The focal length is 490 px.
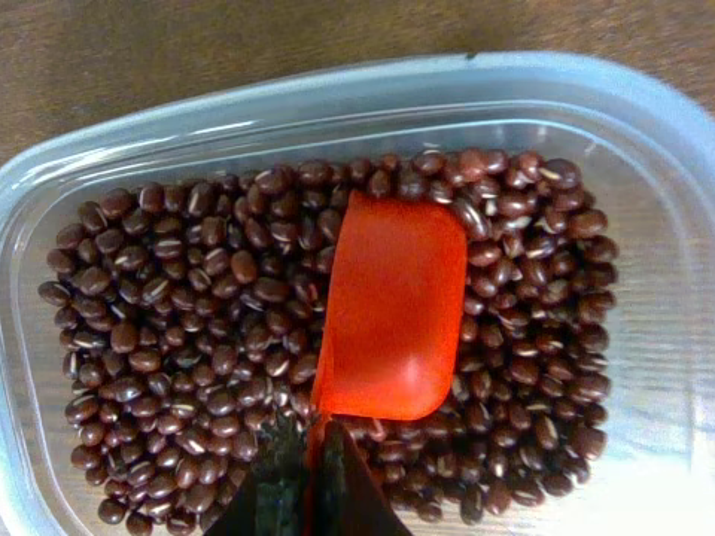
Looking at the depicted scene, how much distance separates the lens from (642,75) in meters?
0.14

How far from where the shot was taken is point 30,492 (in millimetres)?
197

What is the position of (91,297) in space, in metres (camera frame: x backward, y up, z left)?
(-0.122, -0.008, 0.070)

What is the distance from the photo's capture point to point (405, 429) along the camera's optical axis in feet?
0.41

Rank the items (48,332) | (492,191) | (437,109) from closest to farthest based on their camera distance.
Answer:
(492,191) < (437,109) < (48,332)

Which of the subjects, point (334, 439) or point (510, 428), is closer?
point (334, 439)

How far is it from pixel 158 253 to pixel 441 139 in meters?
0.09

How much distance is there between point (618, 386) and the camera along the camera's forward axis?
152mm

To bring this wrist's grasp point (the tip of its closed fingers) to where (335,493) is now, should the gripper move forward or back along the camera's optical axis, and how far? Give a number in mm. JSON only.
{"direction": "back", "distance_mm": 30}

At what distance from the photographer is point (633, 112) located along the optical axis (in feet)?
0.44

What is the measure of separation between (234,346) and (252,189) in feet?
0.13

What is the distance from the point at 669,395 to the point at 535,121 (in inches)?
3.54

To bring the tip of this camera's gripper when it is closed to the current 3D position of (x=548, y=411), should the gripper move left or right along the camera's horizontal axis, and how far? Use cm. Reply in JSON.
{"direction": "right", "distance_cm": 5.7}

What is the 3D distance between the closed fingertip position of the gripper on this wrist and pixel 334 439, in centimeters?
1.5

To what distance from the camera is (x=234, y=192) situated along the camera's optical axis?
12.4cm

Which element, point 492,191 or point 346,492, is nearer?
point 346,492

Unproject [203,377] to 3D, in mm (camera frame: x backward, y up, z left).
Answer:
(-122, -28, 40)

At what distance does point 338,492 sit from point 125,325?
0.08 m

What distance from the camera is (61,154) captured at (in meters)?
0.17

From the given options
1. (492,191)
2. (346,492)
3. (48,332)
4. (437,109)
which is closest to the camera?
(346,492)

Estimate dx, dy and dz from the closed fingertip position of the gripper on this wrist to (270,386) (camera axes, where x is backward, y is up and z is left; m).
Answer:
(-0.026, 0.005, 0.014)

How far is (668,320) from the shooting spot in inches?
5.77

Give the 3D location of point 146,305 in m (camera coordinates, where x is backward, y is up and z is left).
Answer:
(-0.122, -0.010, 0.055)

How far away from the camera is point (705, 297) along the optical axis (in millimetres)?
143

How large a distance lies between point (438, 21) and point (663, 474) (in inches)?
6.00

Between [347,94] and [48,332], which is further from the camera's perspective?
[48,332]

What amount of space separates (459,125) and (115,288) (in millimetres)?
107
